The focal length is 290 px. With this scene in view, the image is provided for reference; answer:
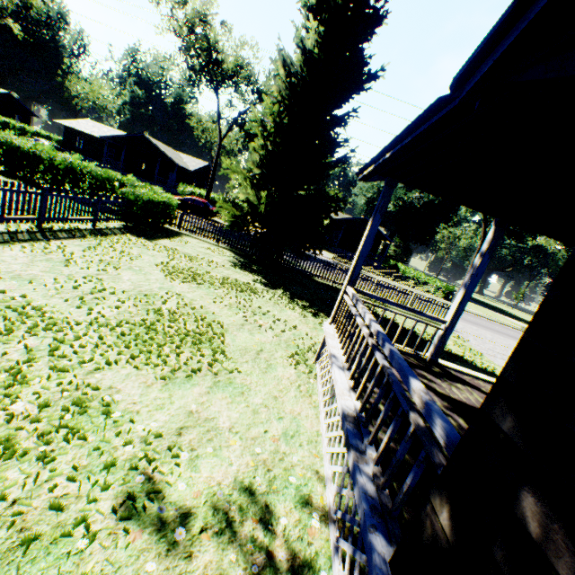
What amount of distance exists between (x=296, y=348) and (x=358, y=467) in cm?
470

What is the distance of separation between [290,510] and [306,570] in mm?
557

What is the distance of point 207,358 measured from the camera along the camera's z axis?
5574mm

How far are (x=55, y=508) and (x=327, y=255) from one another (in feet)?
119

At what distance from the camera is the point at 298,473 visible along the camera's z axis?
3803 millimetres

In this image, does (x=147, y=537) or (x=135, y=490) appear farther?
(x=135, y=490)

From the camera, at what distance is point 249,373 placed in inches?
221

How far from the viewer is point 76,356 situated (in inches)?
175

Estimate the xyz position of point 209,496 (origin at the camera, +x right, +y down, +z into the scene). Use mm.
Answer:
(-843, 2266, 3119)

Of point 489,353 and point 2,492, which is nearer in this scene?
point 2,492

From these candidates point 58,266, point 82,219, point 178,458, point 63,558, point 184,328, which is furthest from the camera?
point 82,219

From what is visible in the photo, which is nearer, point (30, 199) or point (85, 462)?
point (85, 462)

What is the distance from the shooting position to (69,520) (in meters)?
2.51

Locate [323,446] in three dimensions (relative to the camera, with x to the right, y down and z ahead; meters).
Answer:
(0.55, 2.41, 4.34)

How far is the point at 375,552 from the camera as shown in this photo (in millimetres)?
2059

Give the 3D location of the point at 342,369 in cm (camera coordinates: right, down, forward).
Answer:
(90, 134, 467)

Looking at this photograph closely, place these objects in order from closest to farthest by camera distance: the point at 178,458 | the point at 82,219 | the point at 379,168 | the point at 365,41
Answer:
the point at 178,458 → the point at 379,168 → the point at 82,219 → the point at 365,41

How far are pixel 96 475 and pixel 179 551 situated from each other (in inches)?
44.5

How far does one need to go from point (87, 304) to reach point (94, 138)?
5123 centimetres

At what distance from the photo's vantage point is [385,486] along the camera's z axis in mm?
2543

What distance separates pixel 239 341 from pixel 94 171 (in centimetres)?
1538

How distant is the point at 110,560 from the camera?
2.36m

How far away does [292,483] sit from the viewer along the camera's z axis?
362 cm
